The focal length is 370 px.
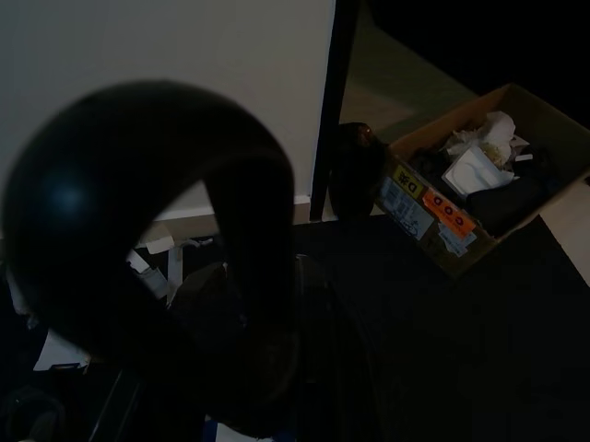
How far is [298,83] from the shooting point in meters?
0.557

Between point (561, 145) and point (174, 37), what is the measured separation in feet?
2.764

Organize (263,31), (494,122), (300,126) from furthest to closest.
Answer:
(494,122) > (300,126) > (263,31)

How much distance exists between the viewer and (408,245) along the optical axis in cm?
79.9

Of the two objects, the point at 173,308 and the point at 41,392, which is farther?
the point at 41,392

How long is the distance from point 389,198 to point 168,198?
78.4 cm

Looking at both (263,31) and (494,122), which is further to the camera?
(494,122)

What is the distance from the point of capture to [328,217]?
835 millimetres

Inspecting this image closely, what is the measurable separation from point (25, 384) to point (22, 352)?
0.056 metres

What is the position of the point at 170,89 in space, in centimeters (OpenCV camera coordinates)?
(-1.5, -1.6, 4.6)

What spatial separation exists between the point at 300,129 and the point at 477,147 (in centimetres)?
35.6

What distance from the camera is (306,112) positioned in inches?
23.90

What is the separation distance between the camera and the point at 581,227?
0.849m

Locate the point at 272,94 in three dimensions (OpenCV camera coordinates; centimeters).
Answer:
(-3.2, -18.8, 56.8)

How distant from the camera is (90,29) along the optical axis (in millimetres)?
440

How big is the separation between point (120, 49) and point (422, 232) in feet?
2.010

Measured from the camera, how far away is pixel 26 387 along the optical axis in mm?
595

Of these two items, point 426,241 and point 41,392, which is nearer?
point 41,392

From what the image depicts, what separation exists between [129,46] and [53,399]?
0.537m

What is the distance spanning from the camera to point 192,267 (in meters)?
0.744

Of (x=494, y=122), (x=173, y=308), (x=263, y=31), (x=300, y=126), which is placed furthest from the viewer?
(x=494, y=122)

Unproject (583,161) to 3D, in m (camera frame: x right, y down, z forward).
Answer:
(0.638, -0.123, 0.815)

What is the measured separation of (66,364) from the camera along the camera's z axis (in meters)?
0.617
